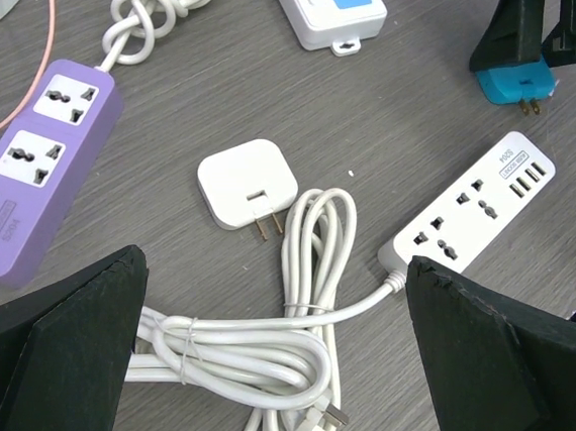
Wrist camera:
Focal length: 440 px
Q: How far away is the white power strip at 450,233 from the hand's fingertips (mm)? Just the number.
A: 201
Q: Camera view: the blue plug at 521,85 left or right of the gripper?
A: right
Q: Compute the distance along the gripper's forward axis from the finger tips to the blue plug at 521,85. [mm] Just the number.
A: 256
